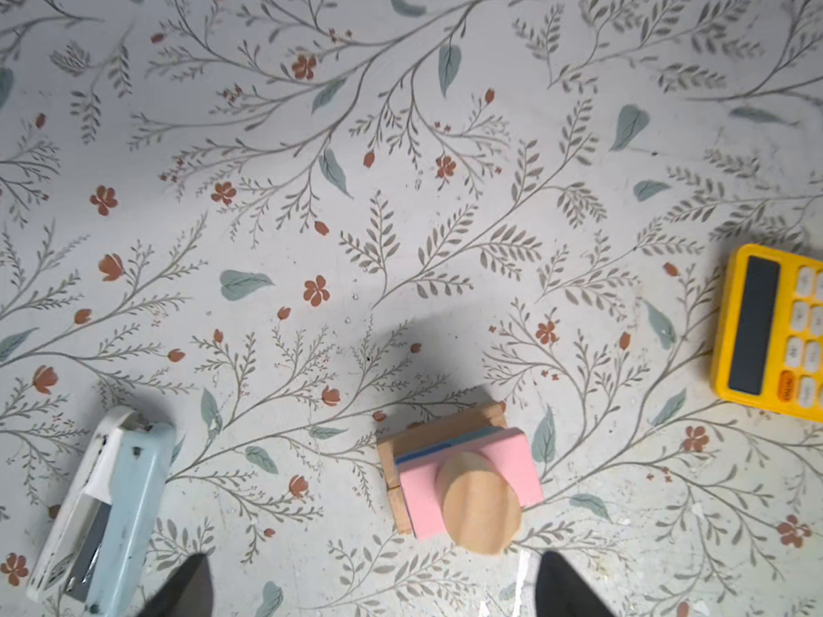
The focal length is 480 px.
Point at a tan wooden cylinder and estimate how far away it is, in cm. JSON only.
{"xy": [479, 504], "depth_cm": 18.5}
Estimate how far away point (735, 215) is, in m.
0.297
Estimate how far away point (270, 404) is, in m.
0.291
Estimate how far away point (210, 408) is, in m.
0.291
